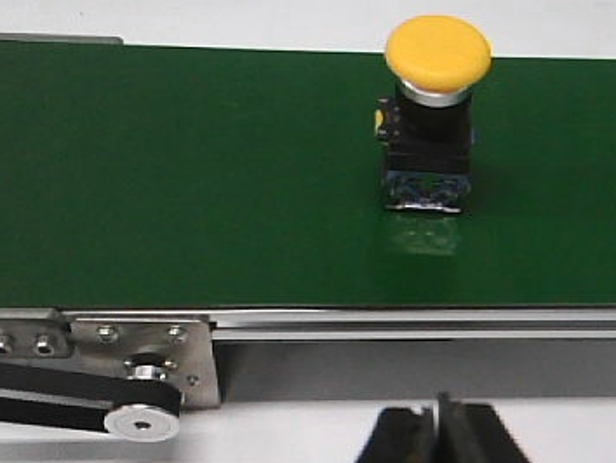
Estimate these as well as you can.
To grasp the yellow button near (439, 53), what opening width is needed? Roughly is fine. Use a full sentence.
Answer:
The width across the yellow button near (439, 53) works out to 4 cm.
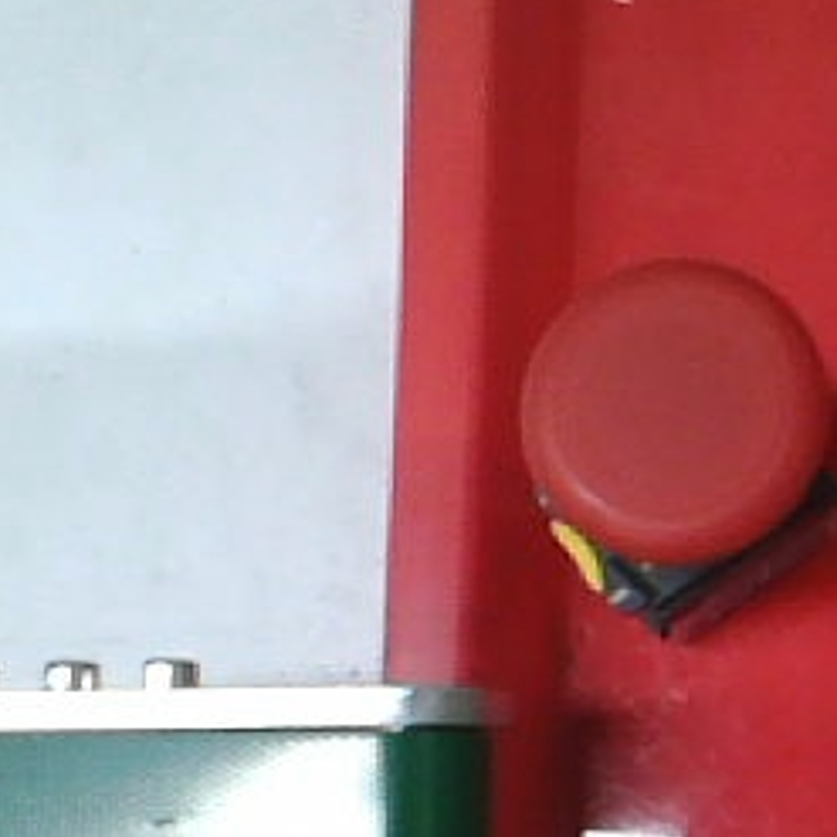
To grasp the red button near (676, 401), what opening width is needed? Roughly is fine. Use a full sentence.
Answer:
The width across the red button near (676, 401) works out to 4 cm.
